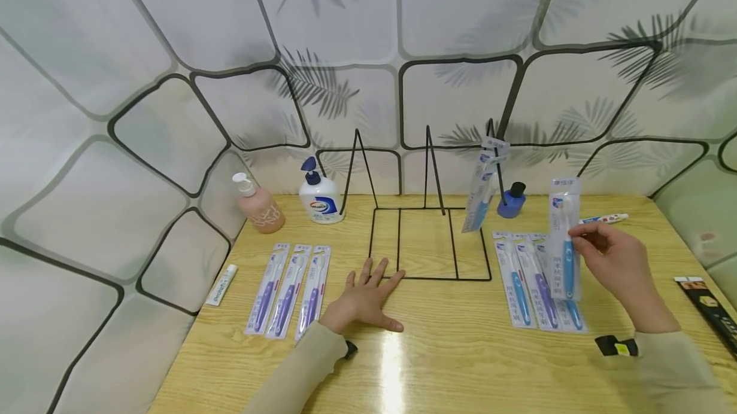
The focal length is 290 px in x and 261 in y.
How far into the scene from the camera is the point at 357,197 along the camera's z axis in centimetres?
77.8

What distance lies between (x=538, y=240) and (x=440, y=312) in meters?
0.28

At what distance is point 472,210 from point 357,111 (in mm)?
294

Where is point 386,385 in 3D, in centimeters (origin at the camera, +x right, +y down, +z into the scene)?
(2.9, 32.8, 47.9)

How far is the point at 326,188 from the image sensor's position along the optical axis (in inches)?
25.71

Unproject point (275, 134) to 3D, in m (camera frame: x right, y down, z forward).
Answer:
(-0.200, -0.174, 0.617)

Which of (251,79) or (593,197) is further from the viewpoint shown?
(593,197)

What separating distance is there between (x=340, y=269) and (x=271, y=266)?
0.523ft

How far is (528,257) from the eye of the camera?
0.60 metres

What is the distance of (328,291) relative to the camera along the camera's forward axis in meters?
0.60

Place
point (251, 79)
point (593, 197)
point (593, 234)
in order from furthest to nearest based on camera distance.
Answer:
1. point (593, 197)
2. point (251, 79)
3. point (593, 234)

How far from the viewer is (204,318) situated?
1.913 ft

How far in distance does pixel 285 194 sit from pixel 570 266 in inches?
25.88

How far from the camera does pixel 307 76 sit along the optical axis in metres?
0.49

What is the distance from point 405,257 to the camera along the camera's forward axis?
0.64m

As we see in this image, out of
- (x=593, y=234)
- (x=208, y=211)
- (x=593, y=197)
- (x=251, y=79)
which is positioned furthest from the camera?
(x=593, y=197)

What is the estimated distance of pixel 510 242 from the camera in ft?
2.07

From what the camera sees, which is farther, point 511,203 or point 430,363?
point 511,203

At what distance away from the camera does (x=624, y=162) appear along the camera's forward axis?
1.976 ft

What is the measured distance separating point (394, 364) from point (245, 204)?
468 millimetres

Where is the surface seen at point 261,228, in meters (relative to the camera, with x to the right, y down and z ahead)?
(-0.269, 0.061, 0.722)

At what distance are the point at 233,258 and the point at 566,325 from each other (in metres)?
0.69

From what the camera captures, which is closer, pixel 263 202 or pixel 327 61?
pixel 327 61
